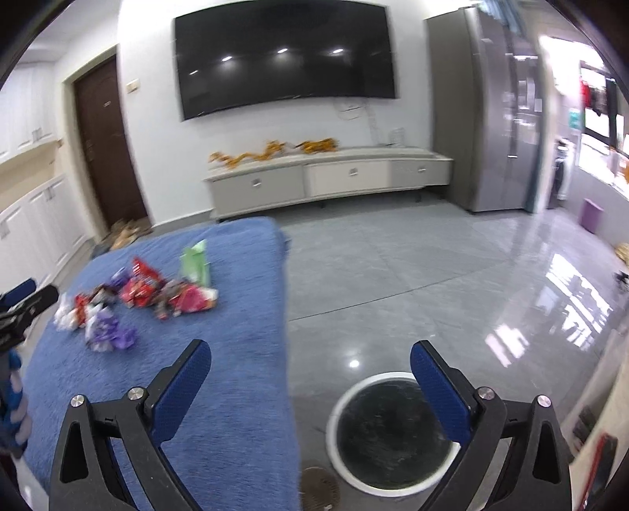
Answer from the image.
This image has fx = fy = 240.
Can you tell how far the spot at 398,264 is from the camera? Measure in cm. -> 113.1 cm
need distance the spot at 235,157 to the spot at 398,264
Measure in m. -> 1.282 m
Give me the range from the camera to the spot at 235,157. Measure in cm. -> 149.5 cm
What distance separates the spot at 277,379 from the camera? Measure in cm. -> 24.0 cm
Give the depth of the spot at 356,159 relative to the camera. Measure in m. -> 1.450 m
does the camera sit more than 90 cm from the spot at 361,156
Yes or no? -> yes
